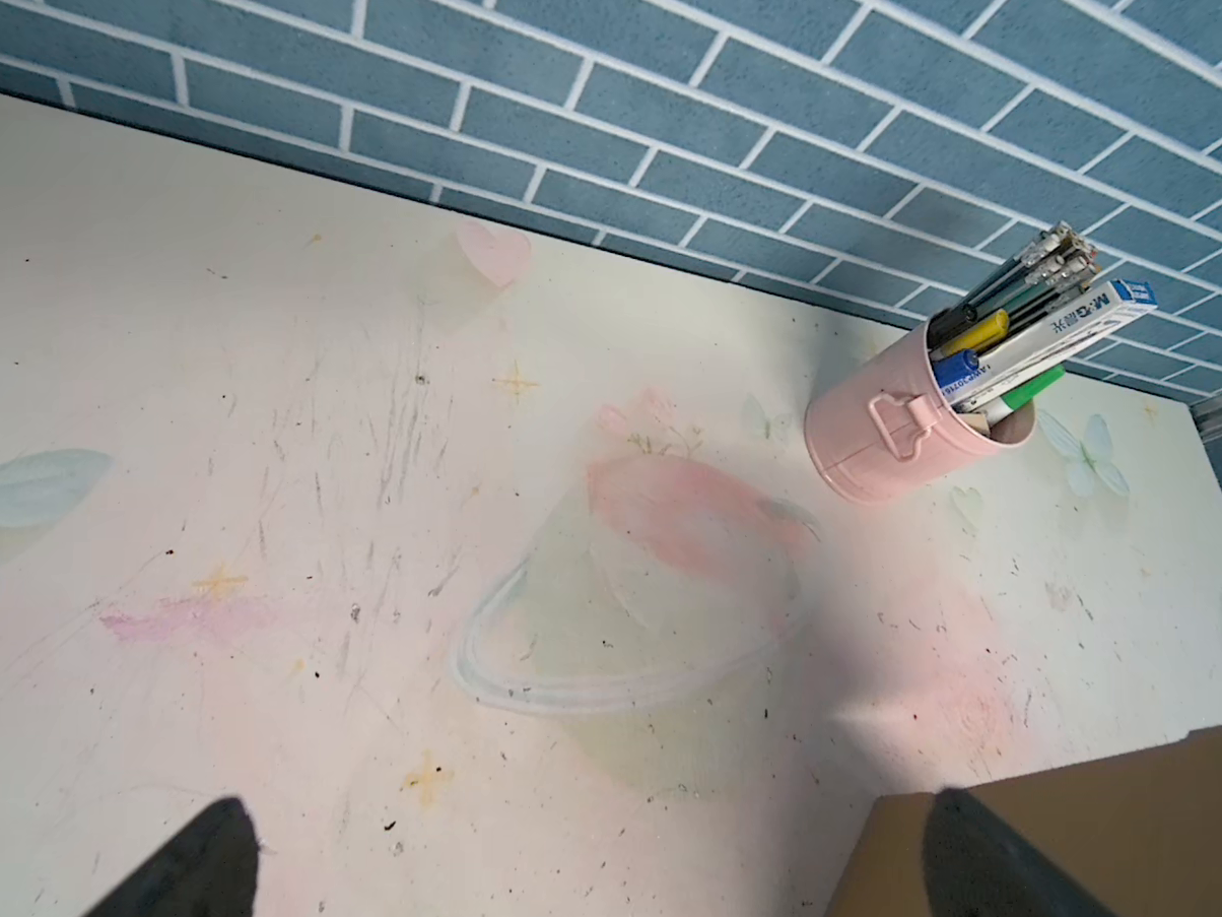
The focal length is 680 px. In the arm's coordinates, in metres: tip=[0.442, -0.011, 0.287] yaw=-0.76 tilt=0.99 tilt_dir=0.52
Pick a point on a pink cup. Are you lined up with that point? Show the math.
Pink cup: at (886, 439)
Spot straight below the gripper: (343, 809)
Offset right in the picture ≈ 0.314 m
Offset up in the picture ≈ 0.202 m
Picture right, in the arm's axes = (cos(yaw), sin(yaw)) = (cos(-0.76), sin(-0.76)) = (0.725, -0.689)
Picture up, in the arm's axes = (-sin(yaw), cos(yaw)) = (0.689, 0.725)
Move = offset right * picture right + offset up * picture up = 0.314 * (0.725, -0.689) + 0.202 * (0.689, 0.725) = (0.367, -0.070) m
New position = tip + move = (0.442, -0.011) + (0.367, -0.070) = (0.809, -0.081) m
Length of the move = sqrt(0.367^2 + (-0.070)^2) = 0.374 m
Lined up (within 0.02 m)? 0.374 >= 0.02, so no
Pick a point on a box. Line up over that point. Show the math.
Box: at (1135, 827)
Spot straight below the gripper: (343, 809)
Offset right in the picture ≈ 0.259 m
Offset up in the picture ≈ -0.008 m
Picture right, in the arm's axes = (cos(yaw), sin(yaw)) = (cos(-0.76), sin(-0.76)) = (0.725, -0.689)
Picture up, in the arm's axes = (-sin(yaw), cos(yaw)) = (0.689, 0.725)
Move = offset right * picture right + offset up * picture up = 0.259 * (0.725, -0.689) + (-0.008) * (0.689, 0.725) = (0.182, -0.184) m
New position = tip + move = (0.442, -0.011) + (0.182, -0.184) = (0.624, -0.195) m
Length of the move = sqrt(0.182^2 + (-0.184)^2) = 0.259 m
Lined up already (within 0.02 m)? 0.259 >= 0.02, so no
